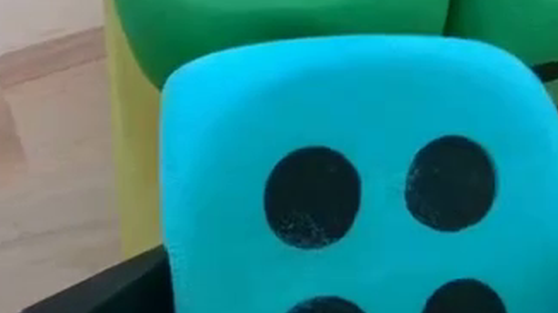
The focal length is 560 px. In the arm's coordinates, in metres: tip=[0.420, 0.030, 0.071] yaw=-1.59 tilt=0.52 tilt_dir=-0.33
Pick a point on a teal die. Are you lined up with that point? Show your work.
Teal die: at (365, 248)
Spot straight below the gripper: (386, 263)
Gap right in the image ≈ -0.007 m
Gap up in the image ≈ 0.003 m
Image right, in the arm's axes = (cos(yaw), sin(yaw)) = (cos(-1.59), sin(-1.59)) = (-0.019, -1.000)
Image up, in the arm's axes = (-sin(yaw), cos(yaw)) = (1.000, -0.019)
Move = gap right × image right + gap up × image up = -0.007 × (-0.019, -1.000) + 0.003 × (1.000, -0.019) = (0.003, 0.007) m
Target = tip + move = (0.420, 0.030) + (0.003, 0.007) = (0.423, 0.037) m
Distance to move = √(0.003² + 0.007²) = 0.008 m
Lined up (within 0.02 m)? 0.008 < 0.02, so yes
